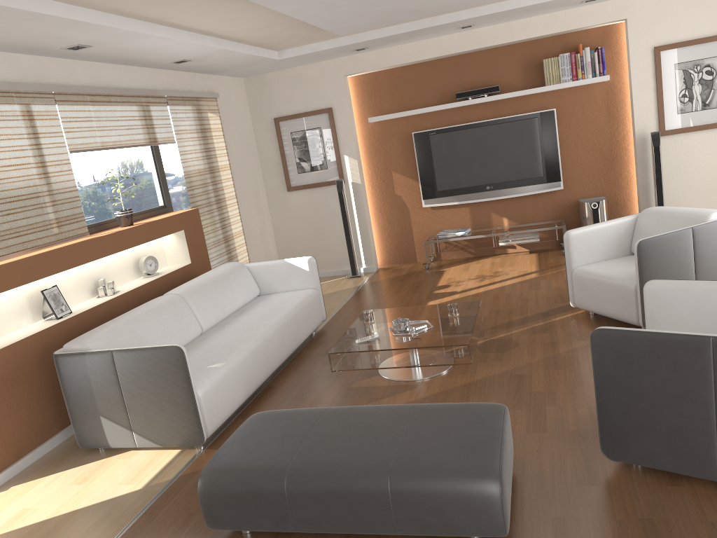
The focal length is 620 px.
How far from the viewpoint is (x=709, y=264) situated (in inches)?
166

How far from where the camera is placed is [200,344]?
4.37 meters

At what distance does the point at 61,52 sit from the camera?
172 inches

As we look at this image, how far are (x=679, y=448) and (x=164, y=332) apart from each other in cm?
315

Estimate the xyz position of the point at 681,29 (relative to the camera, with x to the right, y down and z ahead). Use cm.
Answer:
(317, -236, 610)

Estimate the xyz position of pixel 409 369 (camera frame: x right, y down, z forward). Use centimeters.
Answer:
(35, 69, 424)

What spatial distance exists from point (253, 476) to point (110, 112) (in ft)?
11.7

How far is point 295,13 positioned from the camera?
14.3 feet

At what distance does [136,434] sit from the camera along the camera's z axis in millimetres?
3615

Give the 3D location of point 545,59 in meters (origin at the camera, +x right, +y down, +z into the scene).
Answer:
(2.02, -2.27, 6.72)

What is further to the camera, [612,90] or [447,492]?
[612,90]

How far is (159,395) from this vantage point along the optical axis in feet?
11.5

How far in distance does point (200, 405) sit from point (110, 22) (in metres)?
2.42

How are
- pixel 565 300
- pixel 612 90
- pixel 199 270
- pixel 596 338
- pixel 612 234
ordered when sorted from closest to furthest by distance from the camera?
1. pixel 596 338
2. pixel 612 234
3. pixel 565 300
4. pixel 199 270
5. pixel 612 90

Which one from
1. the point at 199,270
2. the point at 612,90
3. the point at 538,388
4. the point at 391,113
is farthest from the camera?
the point at 391,113

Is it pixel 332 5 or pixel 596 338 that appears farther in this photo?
pixel 332 5

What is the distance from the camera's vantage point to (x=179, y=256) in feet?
18.9

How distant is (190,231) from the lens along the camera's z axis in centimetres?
578

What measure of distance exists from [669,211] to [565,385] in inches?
71.7

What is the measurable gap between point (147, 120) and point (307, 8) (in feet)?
6.43

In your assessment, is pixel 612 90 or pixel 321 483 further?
pixel 612 90

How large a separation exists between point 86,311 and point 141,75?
2.27 m

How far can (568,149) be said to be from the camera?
6.87 m
